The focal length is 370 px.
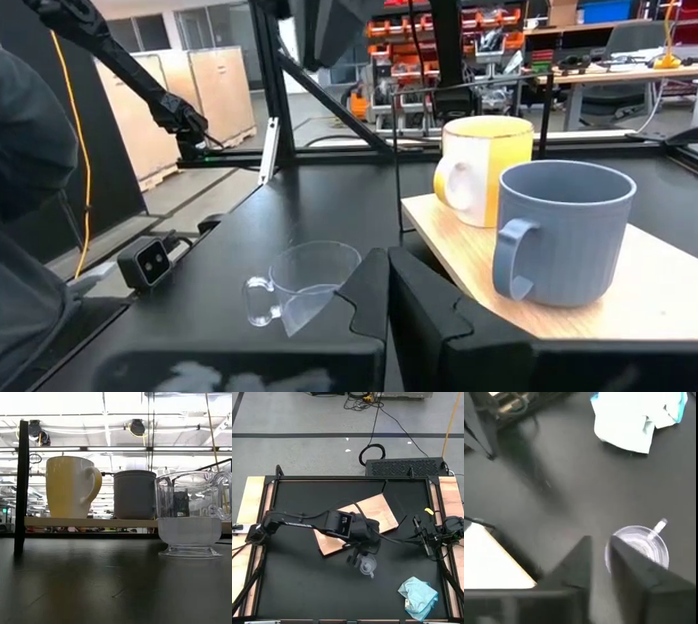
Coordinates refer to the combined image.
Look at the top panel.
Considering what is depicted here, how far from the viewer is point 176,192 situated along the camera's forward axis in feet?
10.278

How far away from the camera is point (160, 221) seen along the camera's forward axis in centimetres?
262.5

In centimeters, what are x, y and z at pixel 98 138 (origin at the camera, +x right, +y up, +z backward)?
(-166.5, 38.4, -240.8)

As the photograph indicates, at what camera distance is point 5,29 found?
196.3cm

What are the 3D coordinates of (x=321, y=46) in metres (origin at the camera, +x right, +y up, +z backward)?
(-0.016, 0.086, -0.209)

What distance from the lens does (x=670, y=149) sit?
63.0 centimetres

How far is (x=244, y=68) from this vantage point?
370.7 cm

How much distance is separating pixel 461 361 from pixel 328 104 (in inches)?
28.80

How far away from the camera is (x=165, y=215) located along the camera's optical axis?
2703 millimetres

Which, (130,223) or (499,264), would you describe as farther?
(130,223)

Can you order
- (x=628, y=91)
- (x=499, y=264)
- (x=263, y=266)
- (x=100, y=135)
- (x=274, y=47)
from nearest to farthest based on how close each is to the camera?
(x=499, y=264)
(x=263, y=266)
(x=274, y=47)
(x=100, y=135)
(x=628, y=91)

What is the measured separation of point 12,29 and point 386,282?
2.820 metres

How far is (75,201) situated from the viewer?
2.263 metres

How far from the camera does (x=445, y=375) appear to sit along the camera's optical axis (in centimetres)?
5.7

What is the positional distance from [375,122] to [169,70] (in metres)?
2.045

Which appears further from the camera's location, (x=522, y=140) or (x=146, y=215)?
(x=146, y=215)

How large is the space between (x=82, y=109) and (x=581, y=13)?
414.8cm
